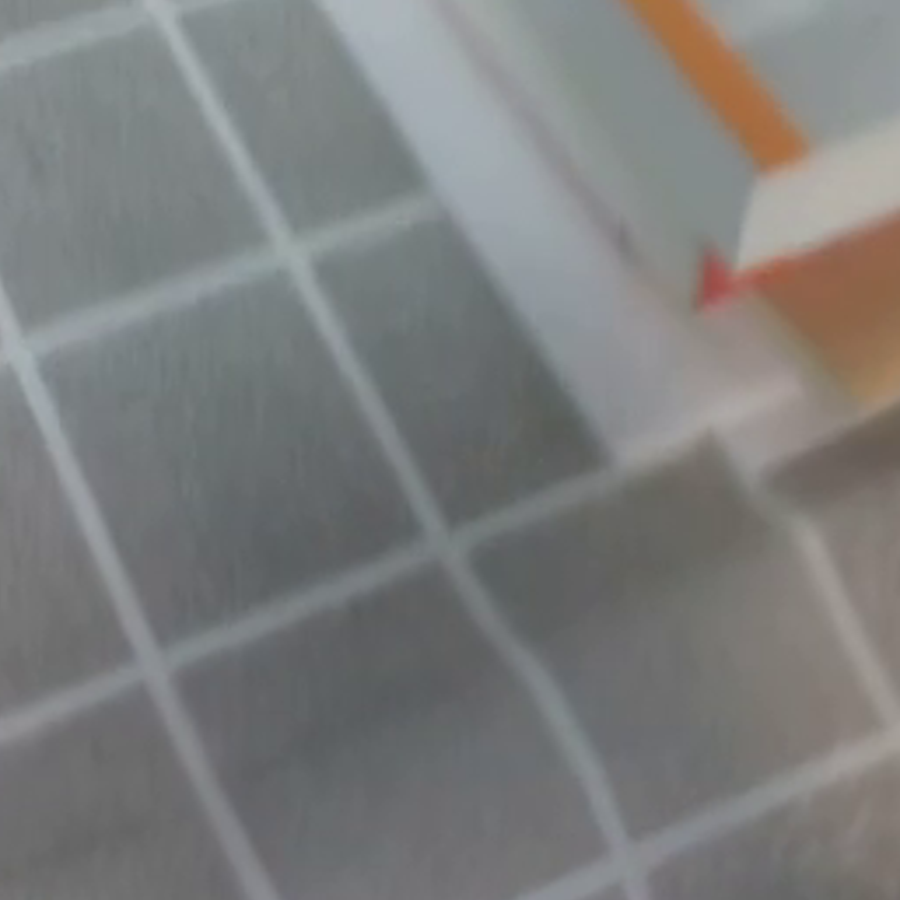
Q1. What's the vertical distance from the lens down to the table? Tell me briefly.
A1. The camera is 24.0 cm above the table.

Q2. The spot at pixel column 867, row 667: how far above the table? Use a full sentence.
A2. Relative to the table, the height of the spot at pixel column 867, row 667 is 0.0 cm.

